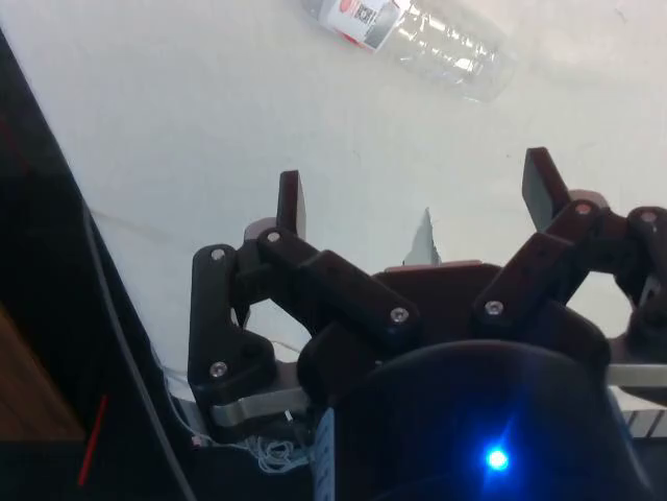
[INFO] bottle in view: yes
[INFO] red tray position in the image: not in frame
